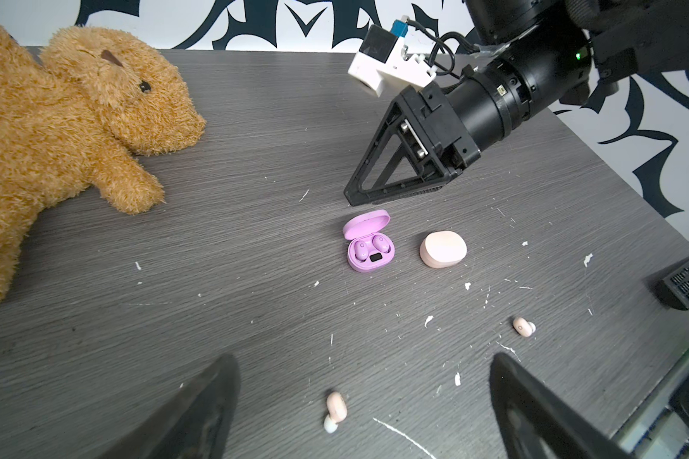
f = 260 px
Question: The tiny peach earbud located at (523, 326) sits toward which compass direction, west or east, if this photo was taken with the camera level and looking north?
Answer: east

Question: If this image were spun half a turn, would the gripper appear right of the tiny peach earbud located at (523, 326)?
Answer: yes

